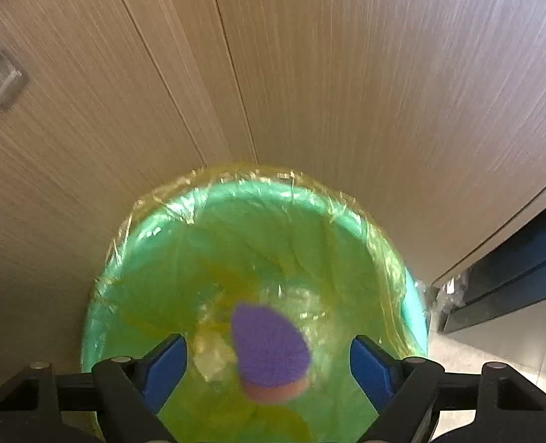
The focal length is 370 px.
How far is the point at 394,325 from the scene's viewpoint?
0.973 ft

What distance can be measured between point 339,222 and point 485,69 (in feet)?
0.593

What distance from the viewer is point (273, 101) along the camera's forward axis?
372 millimetres

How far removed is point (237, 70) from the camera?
1.120ft

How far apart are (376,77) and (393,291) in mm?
182

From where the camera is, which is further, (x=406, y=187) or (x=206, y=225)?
(x=406, y=187)

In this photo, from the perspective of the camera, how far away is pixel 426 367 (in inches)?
3.36

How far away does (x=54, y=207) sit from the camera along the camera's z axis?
254 mm

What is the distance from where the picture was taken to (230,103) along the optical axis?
392 millimetres

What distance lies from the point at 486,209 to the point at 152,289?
14.91 inches

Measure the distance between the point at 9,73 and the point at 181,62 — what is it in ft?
0.561

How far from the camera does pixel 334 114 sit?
1.166 ft

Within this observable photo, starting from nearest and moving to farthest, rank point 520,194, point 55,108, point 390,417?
point 390,417 < point 55,108 < point 520,194

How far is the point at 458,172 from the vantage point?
354mm

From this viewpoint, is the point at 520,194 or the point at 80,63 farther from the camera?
the point at 520,194

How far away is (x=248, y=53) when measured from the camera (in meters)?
0.317

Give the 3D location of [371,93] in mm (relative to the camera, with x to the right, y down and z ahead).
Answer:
(86, -115, 309)

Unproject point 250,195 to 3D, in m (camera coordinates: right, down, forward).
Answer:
(-0.020, -0.023, 0.334)

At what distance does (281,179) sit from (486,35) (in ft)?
0.705

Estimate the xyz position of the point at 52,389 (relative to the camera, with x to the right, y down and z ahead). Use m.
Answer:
(-0.050, 0.037, 0.067)

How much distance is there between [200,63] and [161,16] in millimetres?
76

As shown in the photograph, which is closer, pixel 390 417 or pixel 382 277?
pixel 390 417

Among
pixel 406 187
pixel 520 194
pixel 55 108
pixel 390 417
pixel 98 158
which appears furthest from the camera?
pixel 406 187
